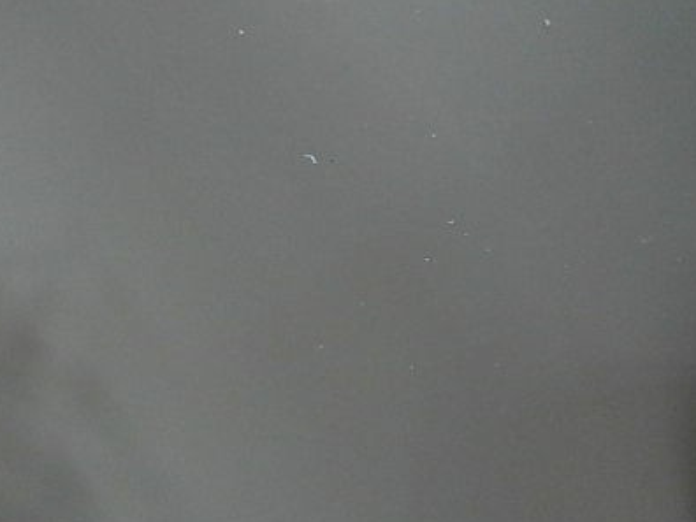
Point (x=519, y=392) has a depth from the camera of 445 millimetres.
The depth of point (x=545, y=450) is 442 millimetres.
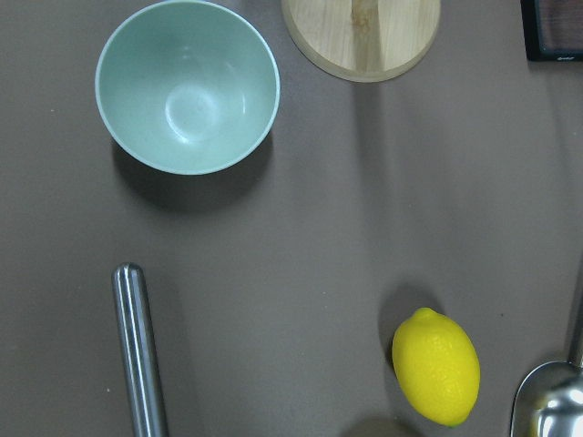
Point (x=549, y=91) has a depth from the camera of 407 millimetres.
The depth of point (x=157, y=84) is 352 millimetres.
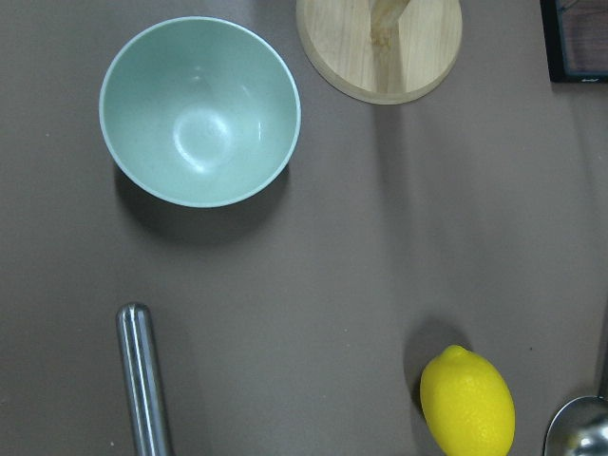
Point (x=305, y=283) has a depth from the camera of 355 millimetres.
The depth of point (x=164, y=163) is 334 millimetres.
